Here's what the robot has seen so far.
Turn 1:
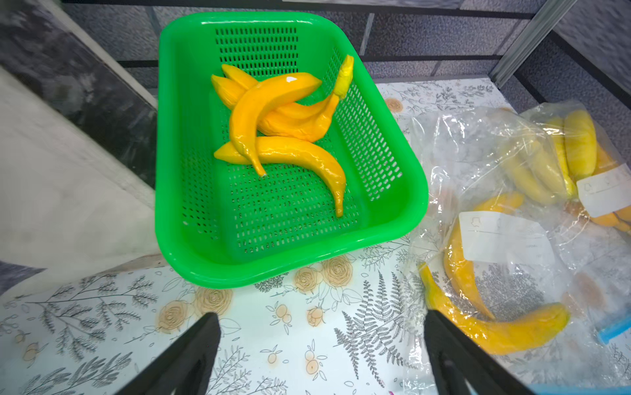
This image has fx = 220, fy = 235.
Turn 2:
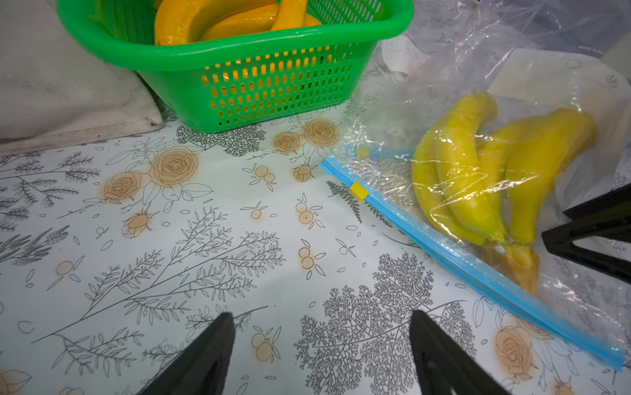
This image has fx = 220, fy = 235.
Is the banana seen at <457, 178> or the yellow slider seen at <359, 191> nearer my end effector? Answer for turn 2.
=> Go with the yellow slider.
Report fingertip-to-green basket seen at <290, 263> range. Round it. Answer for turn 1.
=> Around 10 centimetres to the green basket seen at <290, 263>.
